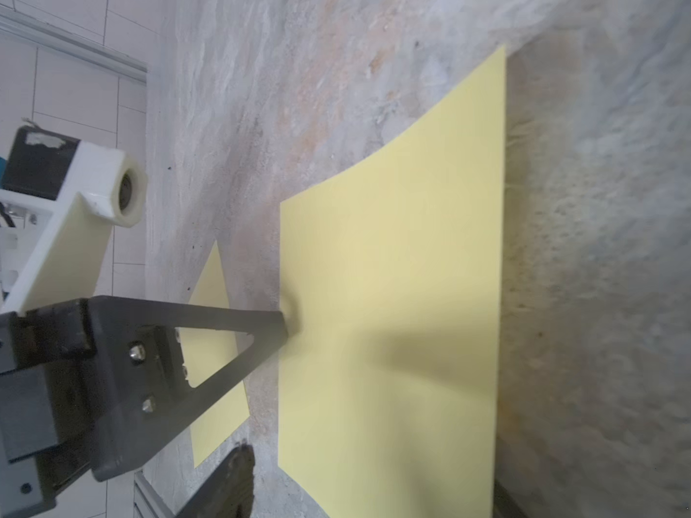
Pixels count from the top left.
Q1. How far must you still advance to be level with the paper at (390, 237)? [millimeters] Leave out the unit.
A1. 57

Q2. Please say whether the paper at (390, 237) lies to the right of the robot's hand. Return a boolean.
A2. True

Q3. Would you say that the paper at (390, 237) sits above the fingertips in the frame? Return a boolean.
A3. True

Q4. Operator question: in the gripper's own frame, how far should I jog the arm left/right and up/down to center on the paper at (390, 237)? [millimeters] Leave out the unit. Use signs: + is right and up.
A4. 15, 43

